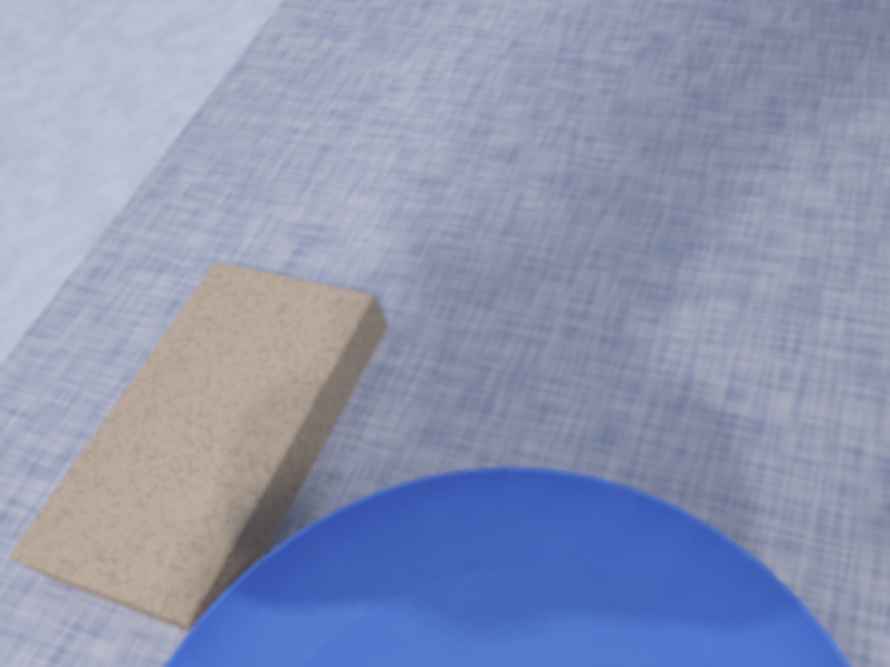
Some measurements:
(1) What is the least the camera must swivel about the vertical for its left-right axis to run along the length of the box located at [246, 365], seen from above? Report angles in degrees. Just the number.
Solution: 67
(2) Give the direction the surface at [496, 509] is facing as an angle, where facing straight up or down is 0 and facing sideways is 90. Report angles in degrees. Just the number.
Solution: 43
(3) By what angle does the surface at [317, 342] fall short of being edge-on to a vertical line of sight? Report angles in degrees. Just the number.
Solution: 90
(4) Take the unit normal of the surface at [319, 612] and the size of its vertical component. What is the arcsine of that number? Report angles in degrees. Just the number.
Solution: 58
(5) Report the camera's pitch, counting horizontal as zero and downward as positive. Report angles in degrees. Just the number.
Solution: 51
